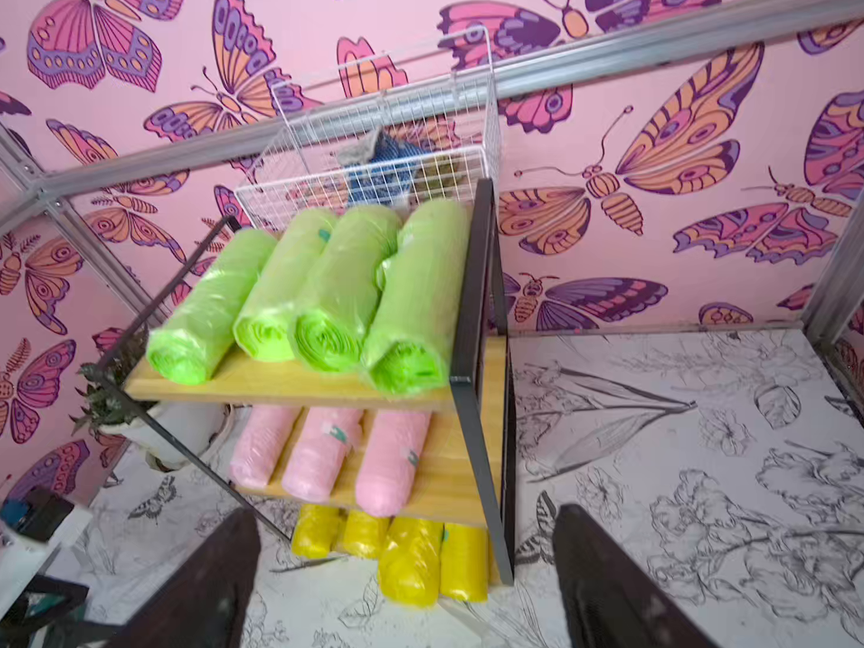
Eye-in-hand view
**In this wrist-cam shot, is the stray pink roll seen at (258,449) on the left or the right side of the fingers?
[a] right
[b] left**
b

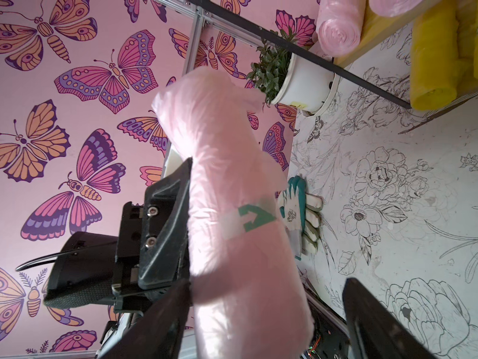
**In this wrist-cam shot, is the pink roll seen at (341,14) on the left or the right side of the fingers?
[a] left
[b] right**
b

